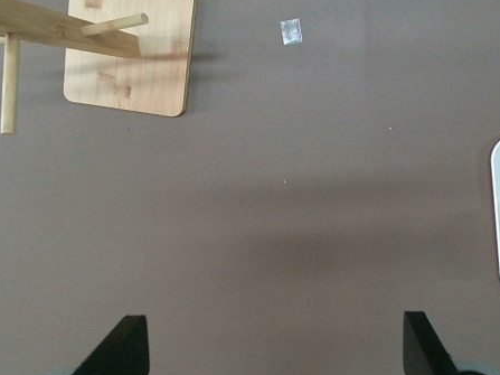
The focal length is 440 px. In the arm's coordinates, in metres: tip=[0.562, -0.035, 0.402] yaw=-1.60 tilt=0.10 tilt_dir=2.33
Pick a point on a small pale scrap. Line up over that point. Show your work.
Small pale scrap: pixel (291, 28)
Spot straight below the gripper: (320, 157)
Gap right in the image ≈ -0.034 m
Gap up in the image ≈ 0.162 m
Image right, in the arm's axes = (cos(yaw), sin(yaw)) = (cos(-1.60), sin(-1.60)) = (-0.029, -1.000)
Image up, in the arm's axes = (-sin(yaw), cos(yaw)) = (1.000, -0.029)
Move = gap right * image right + gap up * image up = -0.034 * (-0.029, -1.000) + 0.162 * (1.000, -0.029) = (0.163, 0.029) m
Target = tip + move = (0.562, -0.035) + (0.163, 0.029) = (0.725, -0.006) m
Length of the move = sqrt(0.163^2 + 0.029^2) = 0.166 m
Lined up already (within 0.02 m)? 0.166 >= 0.02, so no
